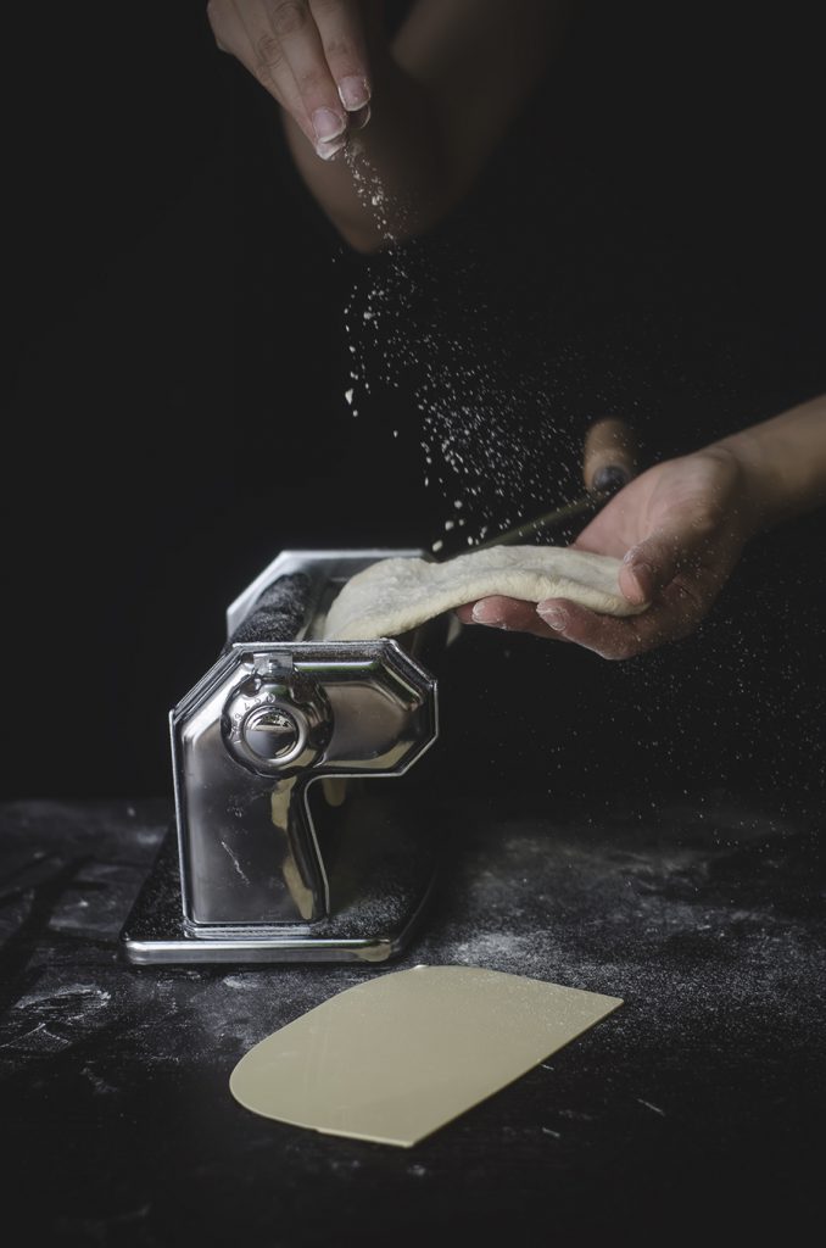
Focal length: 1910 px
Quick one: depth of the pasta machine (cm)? Relative to the camera, the pasta machine sits at a depth of 76.0 cm.
